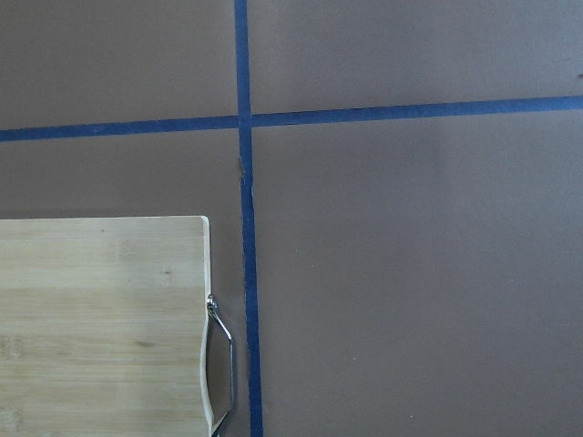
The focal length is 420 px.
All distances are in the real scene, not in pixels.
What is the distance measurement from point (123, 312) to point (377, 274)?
20.1 cm

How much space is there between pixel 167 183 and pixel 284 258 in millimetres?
113

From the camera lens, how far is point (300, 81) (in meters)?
0.34

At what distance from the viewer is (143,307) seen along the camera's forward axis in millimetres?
328

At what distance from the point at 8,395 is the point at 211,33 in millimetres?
333

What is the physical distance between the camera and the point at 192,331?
32.7cm

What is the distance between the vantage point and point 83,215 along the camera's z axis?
34.7cm

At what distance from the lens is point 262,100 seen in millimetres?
339

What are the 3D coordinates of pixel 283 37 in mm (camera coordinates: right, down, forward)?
(-7, -144, 338)

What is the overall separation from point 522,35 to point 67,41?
366 millimetres

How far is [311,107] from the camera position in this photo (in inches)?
13.24

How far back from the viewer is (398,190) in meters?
0.33

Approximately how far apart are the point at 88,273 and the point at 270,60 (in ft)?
0.73

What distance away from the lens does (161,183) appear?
0.34 metres

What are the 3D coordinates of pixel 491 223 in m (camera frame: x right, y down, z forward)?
(0.154, 0.005, 0.327)

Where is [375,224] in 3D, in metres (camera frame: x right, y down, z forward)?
(0.066, 0.006, 0.333)

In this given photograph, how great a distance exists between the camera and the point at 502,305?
326 millimetres

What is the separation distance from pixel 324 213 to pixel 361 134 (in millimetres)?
69
